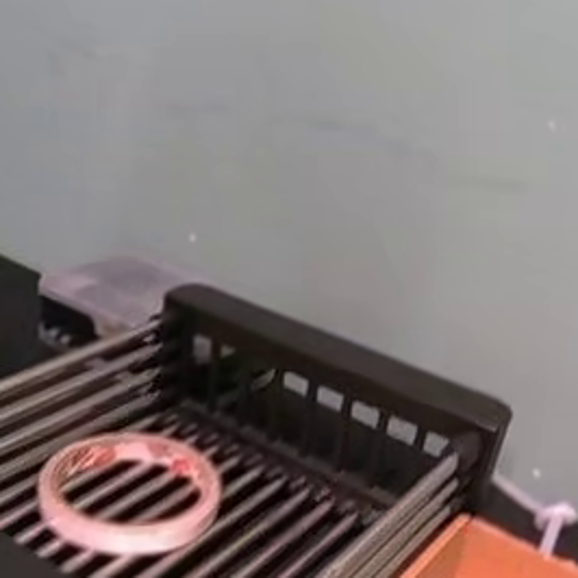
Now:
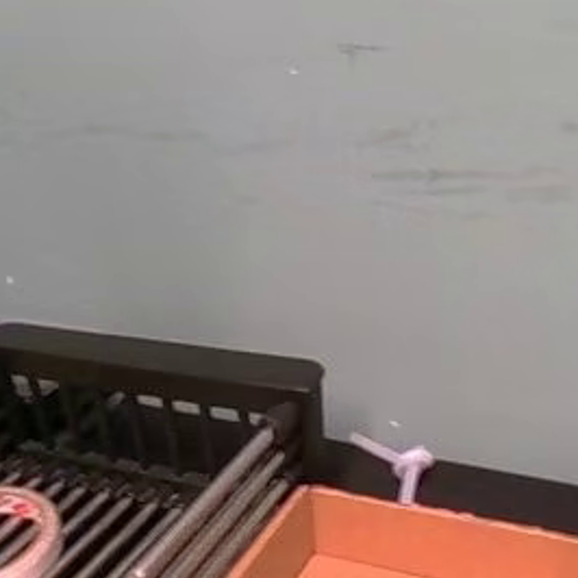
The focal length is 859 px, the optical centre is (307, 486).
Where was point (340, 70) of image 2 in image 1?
out of view
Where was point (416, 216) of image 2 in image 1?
out of view
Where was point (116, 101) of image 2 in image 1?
[362, 102]
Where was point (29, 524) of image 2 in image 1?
[186, 482]
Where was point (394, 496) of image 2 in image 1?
[537, 546]
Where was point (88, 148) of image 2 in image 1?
[317, 138]
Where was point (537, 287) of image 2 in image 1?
out of view
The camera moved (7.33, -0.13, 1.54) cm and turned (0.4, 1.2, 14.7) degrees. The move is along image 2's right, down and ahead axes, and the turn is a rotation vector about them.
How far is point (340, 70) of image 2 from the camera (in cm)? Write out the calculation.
Same point in image 1: out of view, so can't triangulate
Depth ≈ 42.0 cm
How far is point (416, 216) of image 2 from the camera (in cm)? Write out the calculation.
Same point in image 1: out of view, so can't triangulate
Depth ≈ 44.2 cm
